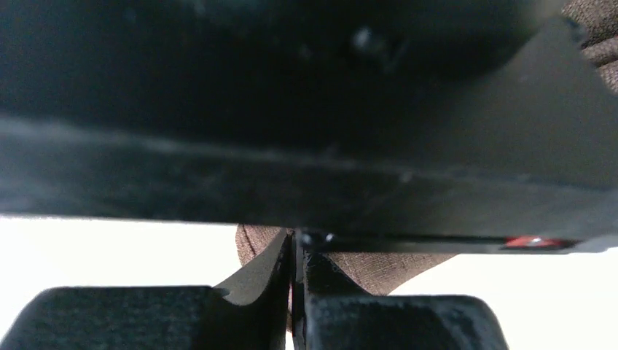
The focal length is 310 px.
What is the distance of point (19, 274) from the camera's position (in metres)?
0.268

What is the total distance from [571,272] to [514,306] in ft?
0.105

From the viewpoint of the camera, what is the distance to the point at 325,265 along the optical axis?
98mm

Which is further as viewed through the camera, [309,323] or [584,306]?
[584,306]

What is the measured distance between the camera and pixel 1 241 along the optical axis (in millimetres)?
255

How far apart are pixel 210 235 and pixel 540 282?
183 millimetres

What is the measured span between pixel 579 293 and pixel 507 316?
34mm

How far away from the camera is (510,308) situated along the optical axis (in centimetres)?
16.3

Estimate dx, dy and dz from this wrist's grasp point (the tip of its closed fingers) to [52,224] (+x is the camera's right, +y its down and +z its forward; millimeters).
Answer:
(-188, 9, 83)

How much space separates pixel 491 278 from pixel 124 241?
0.232 meters

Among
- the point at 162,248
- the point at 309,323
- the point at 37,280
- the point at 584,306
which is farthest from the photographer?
the point at 37,280

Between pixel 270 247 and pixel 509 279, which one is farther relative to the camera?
pixel 509 279

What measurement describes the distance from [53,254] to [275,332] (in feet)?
0.872

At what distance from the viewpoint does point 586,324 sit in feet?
0.511

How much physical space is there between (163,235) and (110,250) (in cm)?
5.4

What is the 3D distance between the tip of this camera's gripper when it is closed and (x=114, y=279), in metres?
0.177

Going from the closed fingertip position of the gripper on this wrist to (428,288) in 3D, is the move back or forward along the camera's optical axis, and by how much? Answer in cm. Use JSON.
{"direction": "forward", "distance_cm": 2.2}

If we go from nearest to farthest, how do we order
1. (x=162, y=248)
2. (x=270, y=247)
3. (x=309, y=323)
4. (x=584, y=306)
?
(x=309, y=323), (x=270, y=247), (x=584, y=306), (x=162, y=248)

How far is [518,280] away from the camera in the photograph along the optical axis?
0.511 ft

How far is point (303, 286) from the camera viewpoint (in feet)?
0.267

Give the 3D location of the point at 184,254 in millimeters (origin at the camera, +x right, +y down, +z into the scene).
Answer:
(-86, 51, 208)

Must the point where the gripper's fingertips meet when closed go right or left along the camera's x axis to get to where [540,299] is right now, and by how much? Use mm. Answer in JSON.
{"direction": "right", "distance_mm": 123}

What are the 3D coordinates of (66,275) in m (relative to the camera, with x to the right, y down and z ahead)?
(-0.200, 0.078, 0.250)

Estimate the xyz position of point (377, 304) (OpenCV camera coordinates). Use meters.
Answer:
(0.007, 0.014, 0.034)

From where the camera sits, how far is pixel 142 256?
0.219 metres

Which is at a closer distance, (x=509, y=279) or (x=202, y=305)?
(x=202, y=305)

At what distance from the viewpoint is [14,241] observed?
9.86 inches
